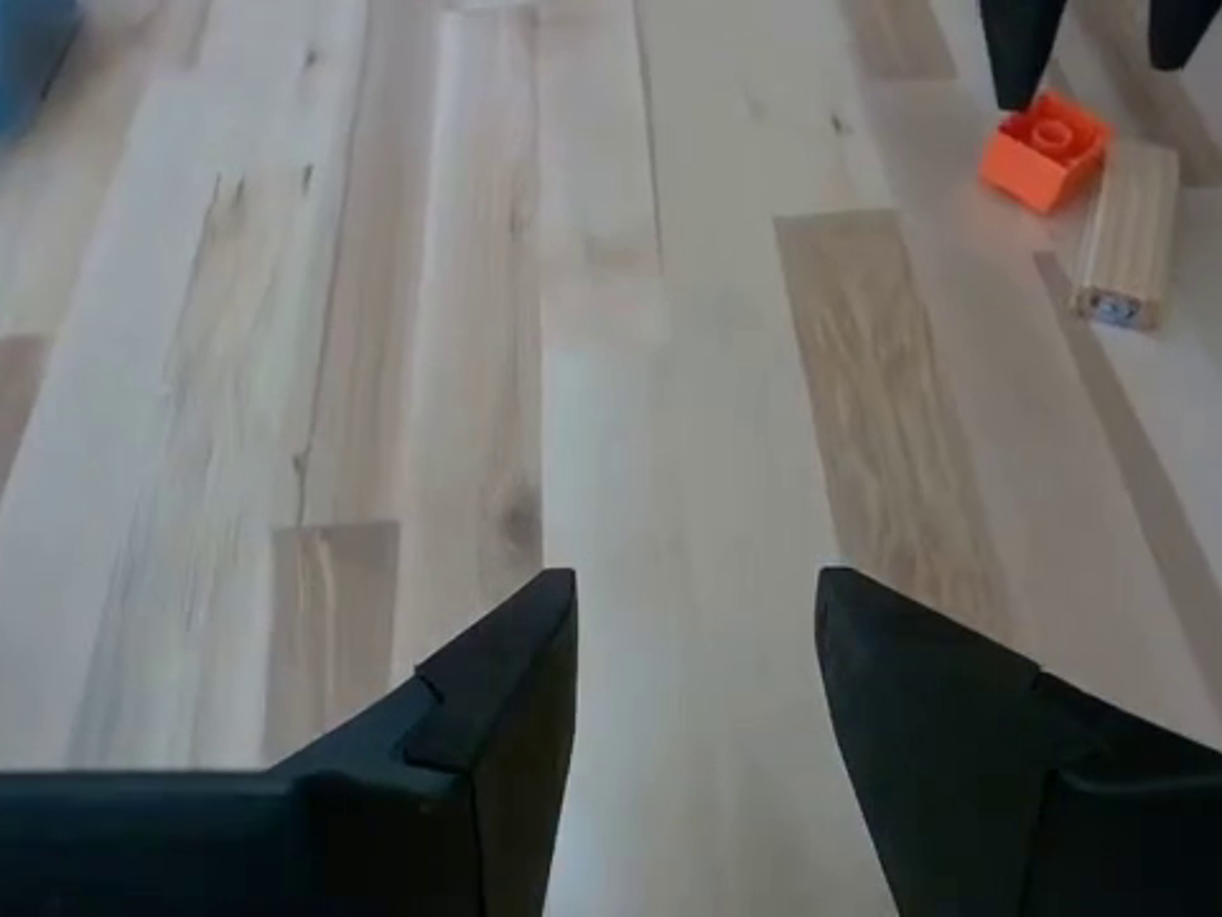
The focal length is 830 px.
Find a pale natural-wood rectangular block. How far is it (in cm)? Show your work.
Pixel: (1123, 276)
Edge pixels: (1089, 228), (1170, 239)
Apparent span = √((1170 − 1089)² + (239 − 228)²) = 82 px
Physical span ≈ 2.7 cm
Depth = focal length × physical span / apparent span = 830 × 2.7 / 82 = 27.3 cm
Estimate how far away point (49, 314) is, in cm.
29.9
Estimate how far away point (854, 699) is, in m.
0.093
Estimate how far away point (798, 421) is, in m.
0.265
